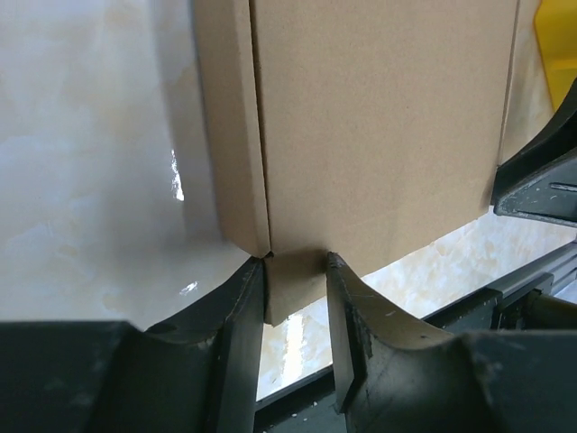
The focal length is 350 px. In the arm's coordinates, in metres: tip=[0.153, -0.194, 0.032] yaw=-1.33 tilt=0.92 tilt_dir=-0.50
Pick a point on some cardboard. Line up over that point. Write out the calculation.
Cardboard: pixel (377, 101)
Going straight down, the gripper lands at: (295, 262)
Error right in the picture: about 0.038 m
Error up in the picture: about 0.066 m
Picture right, in the arm's axes = (cos(yaw), sin(yaw)) = (cos(-1.33), sin(-1.33)) = (0.238, -0.971)
Picture up, in the arm's axes = (-sin(yaw), cos(yaw)) = (0.971, 0.238)
Move = error right * picture right + error up * picture up = 0.038 * (0.238, -0.971) + 0.066 * (0.971, 0.238) = (0.073, -0.021) m
Goal = tip + move = (0.153, -0.194) + (0.073, -0.021) = (0.226, -0.215) m
Distance to move = sqrt(0.073^2 + (-0.021)^2) = 0.076 m
Lined up before the move (within 0.02 m)? 0.076 >= 0.02, so no
